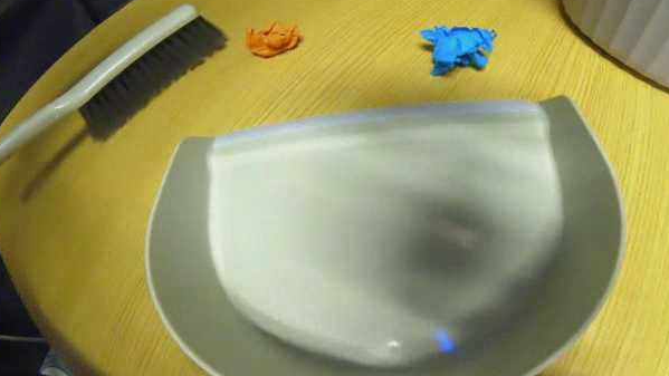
Looking at the spot at pixel (x=485, y=69) and the spot at pixel (x=476, y=122), what sits nearer the lens is the spot at pixel (x=476, y=122).
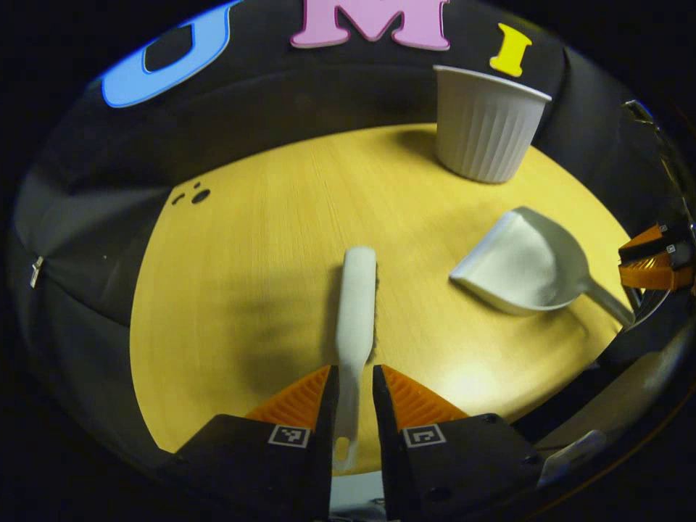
Looking at the spot at pixel (x=235, y=323) and the spot at pixel (x=477, y=172), what sits nearer the lens is the spot at pixel (x=235, y=323).
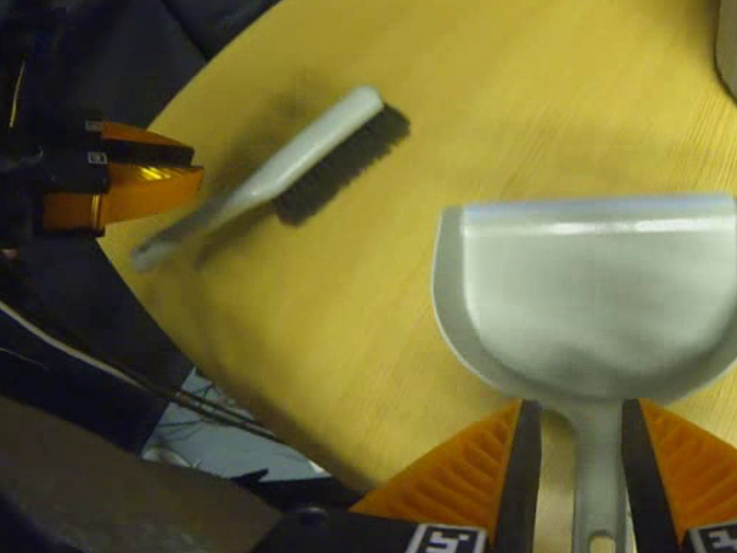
Looking at the spot at pixel (x=637, y=267) and the spot at pixel (x=650, y=550), what sits nearer the lens is the spot at pixel (x=650, y=550).
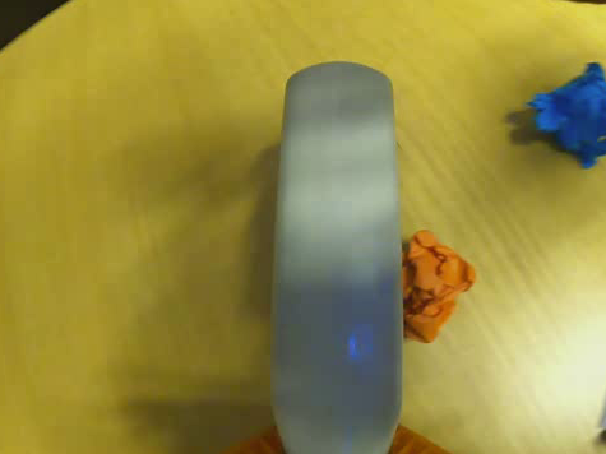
Looking at the spot at pixel (x=595, y=341) and the spot at pixel (x=61, y=236), what sits nearer the lens is the spot at pixel (x=595, y=341).
